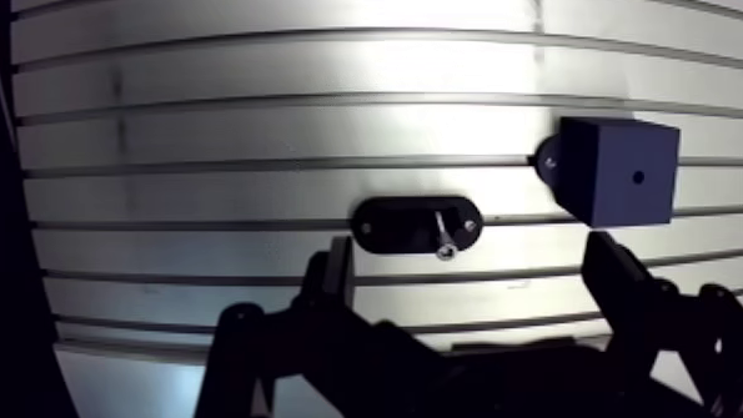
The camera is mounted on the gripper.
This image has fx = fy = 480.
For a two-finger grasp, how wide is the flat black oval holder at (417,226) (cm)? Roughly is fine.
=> around 4 cm
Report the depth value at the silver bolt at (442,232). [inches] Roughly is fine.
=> around 14 in
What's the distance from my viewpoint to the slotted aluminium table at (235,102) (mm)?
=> around 360 mm
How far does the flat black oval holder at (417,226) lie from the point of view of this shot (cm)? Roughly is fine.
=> around 37 cm
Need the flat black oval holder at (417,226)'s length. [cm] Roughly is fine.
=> around 11 cm
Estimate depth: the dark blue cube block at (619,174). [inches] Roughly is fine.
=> around 12 in
